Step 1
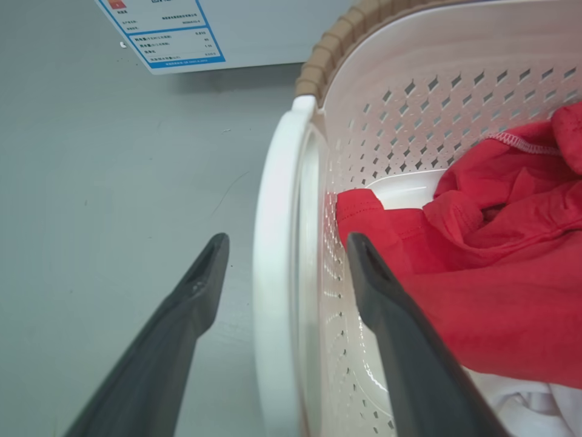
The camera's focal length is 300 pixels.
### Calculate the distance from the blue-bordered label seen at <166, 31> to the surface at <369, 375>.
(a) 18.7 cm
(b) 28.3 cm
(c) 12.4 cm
(b) 28.3 cm

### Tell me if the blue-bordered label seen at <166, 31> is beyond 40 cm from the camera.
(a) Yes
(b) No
(b) No

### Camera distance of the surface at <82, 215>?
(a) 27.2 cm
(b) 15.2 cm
(a) 27.2 cm

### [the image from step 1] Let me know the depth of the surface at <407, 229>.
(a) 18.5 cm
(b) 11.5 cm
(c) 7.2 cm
(a) 18.5 cm

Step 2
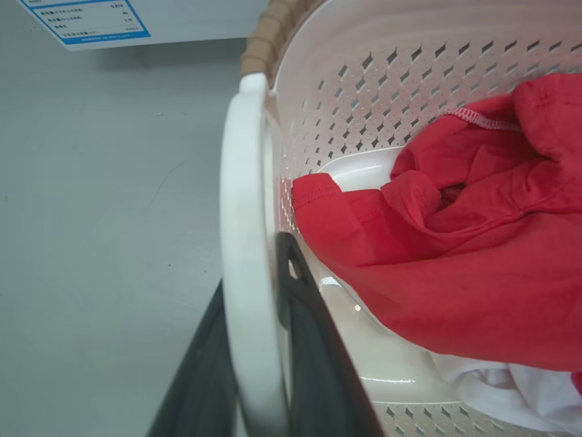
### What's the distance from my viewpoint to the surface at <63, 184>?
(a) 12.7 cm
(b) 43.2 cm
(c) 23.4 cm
(c) 23.4 cm

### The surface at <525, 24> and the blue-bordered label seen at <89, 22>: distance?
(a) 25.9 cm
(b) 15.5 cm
(a) 25.9 cm

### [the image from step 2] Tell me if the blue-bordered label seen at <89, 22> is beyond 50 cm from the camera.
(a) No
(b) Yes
(a) No

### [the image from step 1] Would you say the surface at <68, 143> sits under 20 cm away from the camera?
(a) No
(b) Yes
(a) No

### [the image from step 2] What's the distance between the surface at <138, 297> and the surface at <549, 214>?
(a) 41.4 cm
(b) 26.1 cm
(b) 26.1 cm

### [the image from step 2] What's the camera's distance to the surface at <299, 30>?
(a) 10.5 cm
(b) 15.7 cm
(a) 10.5 cm

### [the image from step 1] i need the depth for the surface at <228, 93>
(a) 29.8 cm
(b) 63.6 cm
(a) 29.8 cm

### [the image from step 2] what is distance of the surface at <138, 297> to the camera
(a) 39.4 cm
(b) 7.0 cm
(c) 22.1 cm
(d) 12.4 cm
(c) 22.1 cm

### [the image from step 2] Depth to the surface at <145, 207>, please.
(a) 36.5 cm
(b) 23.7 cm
(b) 23.7 cm

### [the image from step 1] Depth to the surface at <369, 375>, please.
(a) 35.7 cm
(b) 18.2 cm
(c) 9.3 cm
(b) 18.2 cm

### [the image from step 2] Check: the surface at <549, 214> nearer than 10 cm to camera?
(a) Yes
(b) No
(b) No

